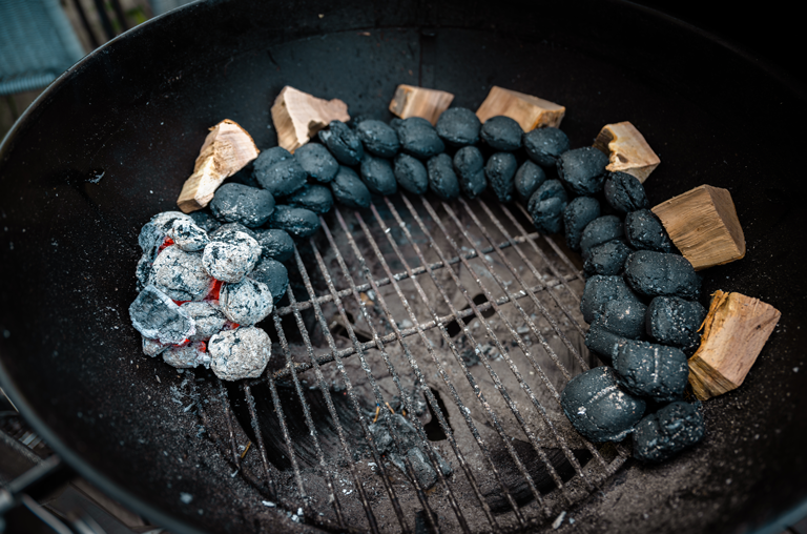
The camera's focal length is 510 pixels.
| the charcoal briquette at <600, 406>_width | 6 centimeters |
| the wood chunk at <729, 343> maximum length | 8 centimeters |
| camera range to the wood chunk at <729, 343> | 34 centimeters |
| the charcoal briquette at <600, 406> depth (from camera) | 35 centimeters |
